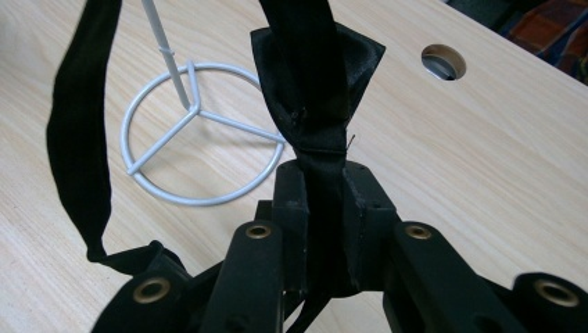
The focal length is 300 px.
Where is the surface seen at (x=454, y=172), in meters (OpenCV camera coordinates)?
(0.141, 0.006, 0.264)

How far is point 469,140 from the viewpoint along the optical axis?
278 millimetres

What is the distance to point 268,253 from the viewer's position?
0.064 meters

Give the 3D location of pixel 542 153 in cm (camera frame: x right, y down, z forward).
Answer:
(23.3, -1.2, 28.0)

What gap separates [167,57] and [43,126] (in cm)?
14.8

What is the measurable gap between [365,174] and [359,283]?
3.3 cm

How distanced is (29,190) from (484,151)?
1.242 ft

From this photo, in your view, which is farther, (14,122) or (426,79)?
(426,79)

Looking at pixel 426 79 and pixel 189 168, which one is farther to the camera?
pixel 426 79

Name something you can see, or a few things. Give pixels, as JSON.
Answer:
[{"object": "black bow tie", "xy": [315, 77]}]

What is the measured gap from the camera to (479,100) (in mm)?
297

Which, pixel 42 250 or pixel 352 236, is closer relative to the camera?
pixel 352 236

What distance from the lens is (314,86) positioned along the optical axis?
0.285ft

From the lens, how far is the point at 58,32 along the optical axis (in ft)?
0.934

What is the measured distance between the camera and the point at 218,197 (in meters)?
0.233

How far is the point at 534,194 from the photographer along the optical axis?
0.861 feet

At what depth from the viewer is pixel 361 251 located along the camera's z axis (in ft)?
0.254

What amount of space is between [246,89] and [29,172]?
0.183 m
